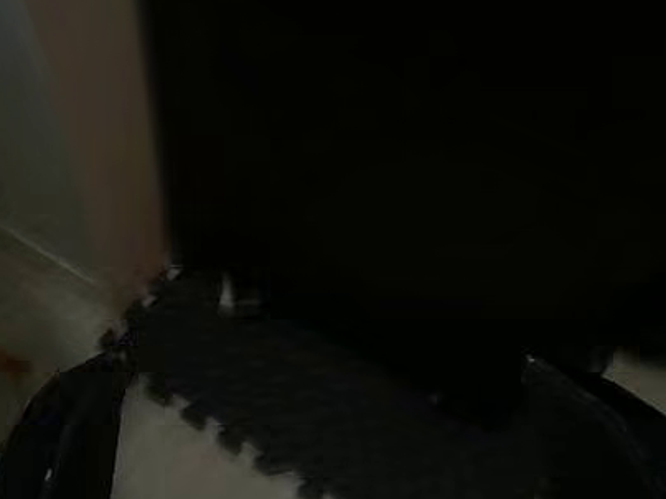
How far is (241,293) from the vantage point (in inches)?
34.43

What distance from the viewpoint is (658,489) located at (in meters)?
0.078

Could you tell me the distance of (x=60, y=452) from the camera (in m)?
0.078

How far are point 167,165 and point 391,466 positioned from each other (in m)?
0.459

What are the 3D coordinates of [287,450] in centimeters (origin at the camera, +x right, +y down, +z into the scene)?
(-5.7, 25.0, 81.9)

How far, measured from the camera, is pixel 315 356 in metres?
0.898

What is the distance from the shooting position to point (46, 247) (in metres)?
0.817

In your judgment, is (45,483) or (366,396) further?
(366,396)

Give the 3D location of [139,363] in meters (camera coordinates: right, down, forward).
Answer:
(-0.256, 0.150, 0.859)

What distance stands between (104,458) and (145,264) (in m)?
0.805

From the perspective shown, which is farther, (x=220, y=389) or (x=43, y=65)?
(x=220, y=389)

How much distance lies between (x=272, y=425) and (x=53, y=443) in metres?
0.783

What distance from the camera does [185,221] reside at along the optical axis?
807 mm

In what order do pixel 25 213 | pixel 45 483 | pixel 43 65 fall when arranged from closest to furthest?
pixel 45 483 < pixel 43 65 < pixel 25 213

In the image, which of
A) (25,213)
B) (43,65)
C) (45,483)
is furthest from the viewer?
(25,213)

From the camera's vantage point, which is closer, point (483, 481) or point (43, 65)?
point (43, 65)

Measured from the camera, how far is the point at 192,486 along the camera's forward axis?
0.785 m

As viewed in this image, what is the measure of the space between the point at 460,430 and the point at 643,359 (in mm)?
295

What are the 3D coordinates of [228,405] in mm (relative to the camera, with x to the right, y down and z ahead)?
(-134, 201, 841)

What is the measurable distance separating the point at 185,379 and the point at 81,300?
19.0 centimetres

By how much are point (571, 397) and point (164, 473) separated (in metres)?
0.772

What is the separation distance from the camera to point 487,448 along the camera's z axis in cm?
86.1

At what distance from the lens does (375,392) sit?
881 millimetres
